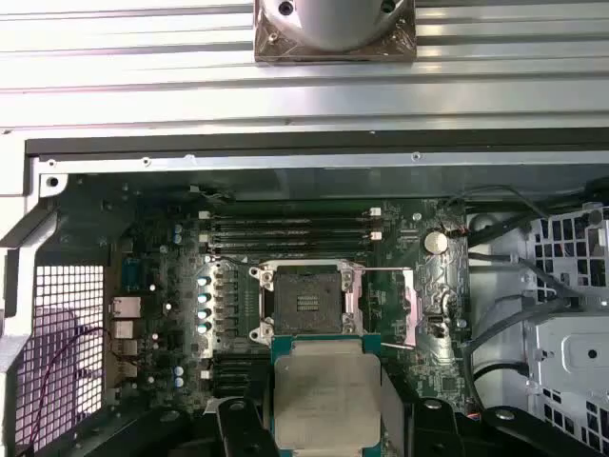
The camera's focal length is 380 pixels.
| pixel column 170, row 193 vs pixel column 533, row 378 nearer | pixel column 533, row 378 |
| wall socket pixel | Not in this picture |
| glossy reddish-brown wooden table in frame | No |
